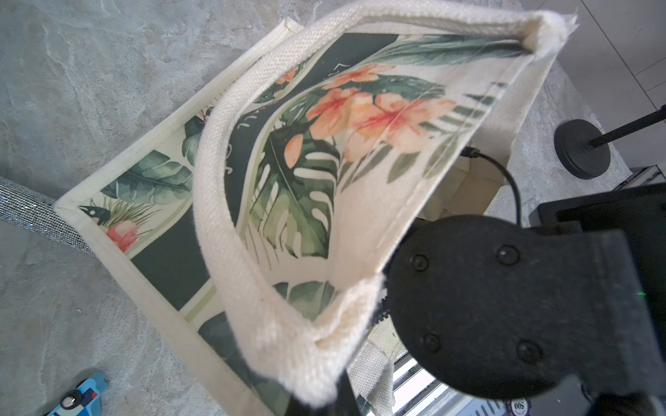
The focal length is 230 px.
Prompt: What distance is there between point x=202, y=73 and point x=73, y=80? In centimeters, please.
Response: approximately 15.8 cm

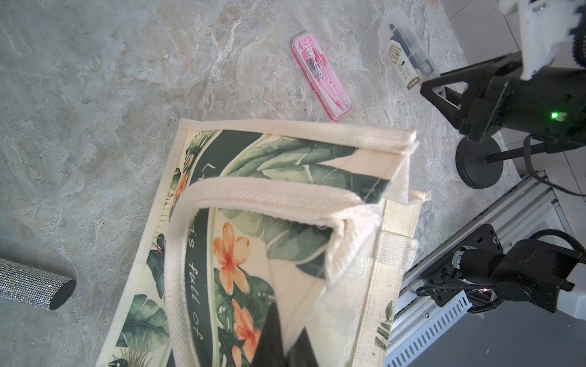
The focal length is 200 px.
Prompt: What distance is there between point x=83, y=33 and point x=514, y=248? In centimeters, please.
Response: approximately 76.4 cm

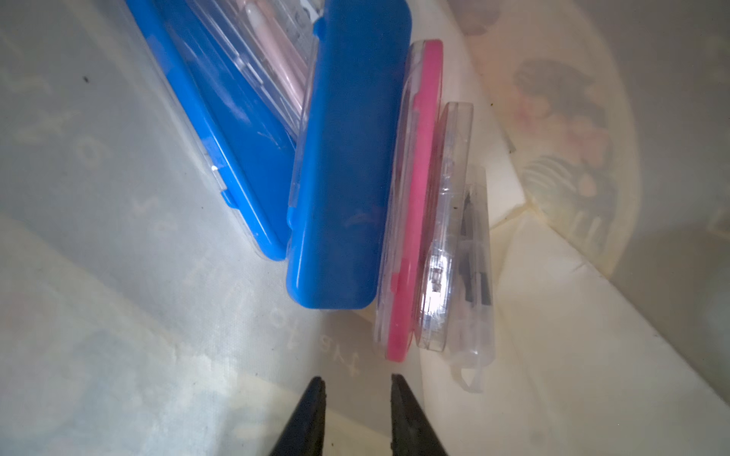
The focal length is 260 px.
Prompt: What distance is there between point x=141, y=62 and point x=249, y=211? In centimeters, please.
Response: approximately 7.4 cm

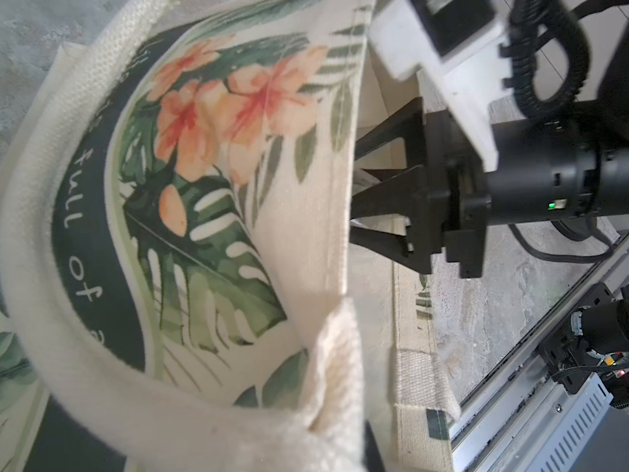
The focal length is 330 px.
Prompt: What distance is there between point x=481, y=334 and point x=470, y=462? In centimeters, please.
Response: approximately 13.6 cm

